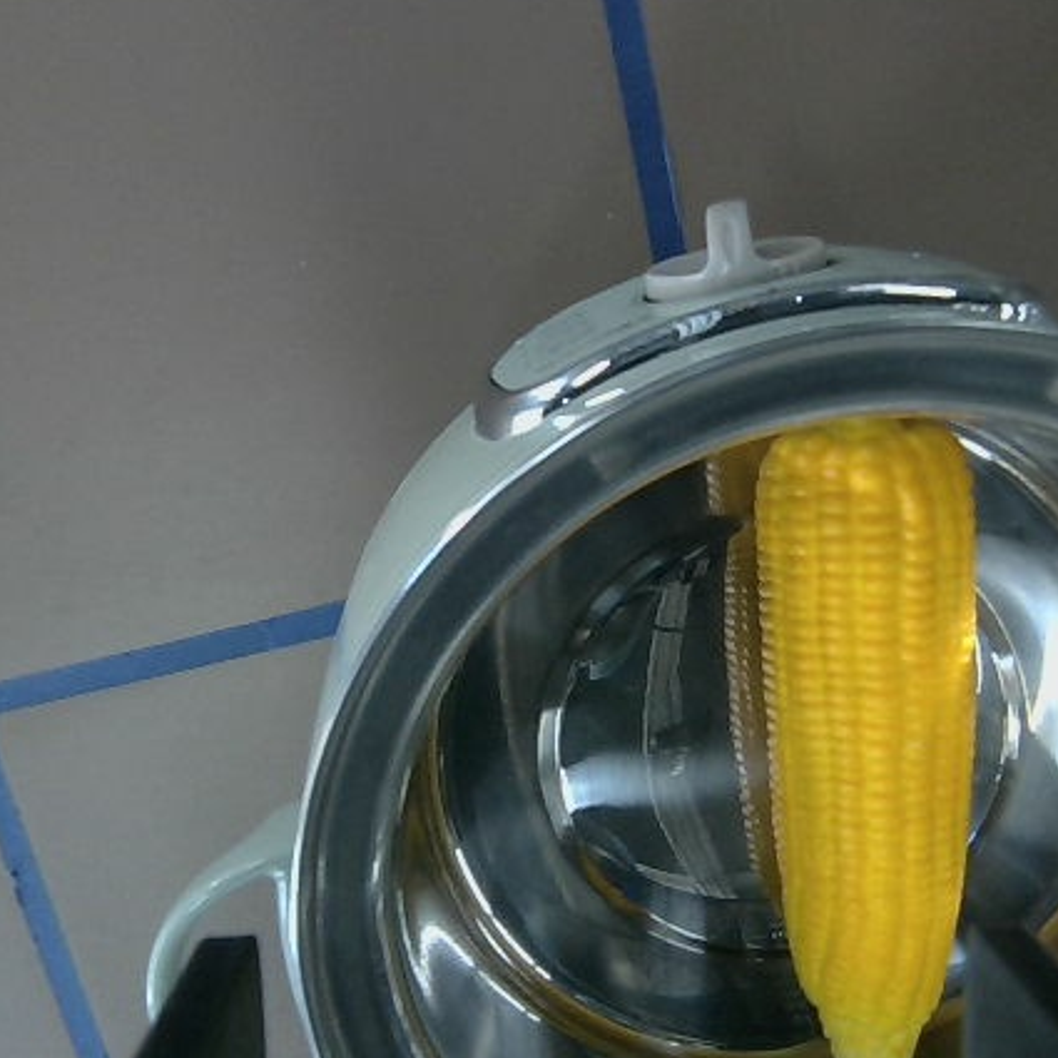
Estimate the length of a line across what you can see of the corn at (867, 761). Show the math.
True size ≈ 4.5 cm
Edge pixels: (770, 764), (974, 759)
Apparent size = √((974 − 770)² + (764 − 759)²) = 204 px
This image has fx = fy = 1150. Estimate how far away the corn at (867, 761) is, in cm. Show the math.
Distance from the camera = focal length × true size / apparent size = 1150 × 4.5 / 204 = 25.4 cm
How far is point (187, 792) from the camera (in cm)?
35.4
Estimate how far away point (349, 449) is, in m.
0.330
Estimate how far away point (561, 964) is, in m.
0.301
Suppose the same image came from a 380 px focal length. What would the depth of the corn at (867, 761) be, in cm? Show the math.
Distance from the camera = focal length × true size / apparent size = 380 × 4.5 / 204 = 8.4 cm
